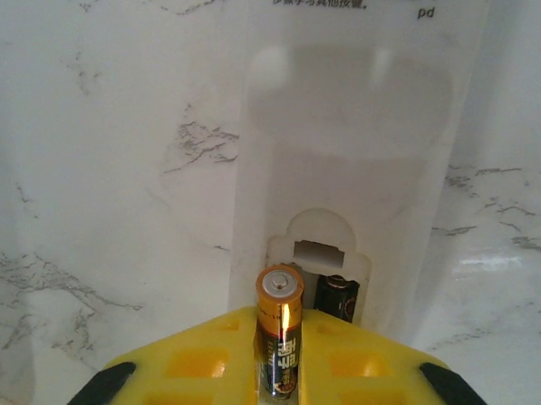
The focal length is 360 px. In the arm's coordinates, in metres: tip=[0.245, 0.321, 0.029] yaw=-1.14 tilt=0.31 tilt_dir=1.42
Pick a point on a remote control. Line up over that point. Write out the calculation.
Remote control: pixel (368, 141)
Where the gripper would land: (279, 328)
Offset right in the picture ≈ 0.020 m
Offset up in the picture ≈ 0.049 m
Picture right, in the arm's axes = (cos(yaw), sin(yaw)) = (cos(-1.14), sin(-1.14)) = (0.418, -0.909)
Picture up, in the arm's axes = (-sin(yaw), cos(yaw)) = (0.909, 0.418)
Move = offset right × picture right + offset up × picture up = 0.020 × (0.418, -0.909) + 0.049 × (0.909, 0.418) = (0.053, 0.002) m
New position = tip + move = (0.245, 0.321) + (0.053, 0.002) = (0.298, 0.323) m
Distance to move = √(0.053² + 0.002²) = 0.053 m
Lined up already (within 0.02 m)? 0.053 ≥ 0.02, so no
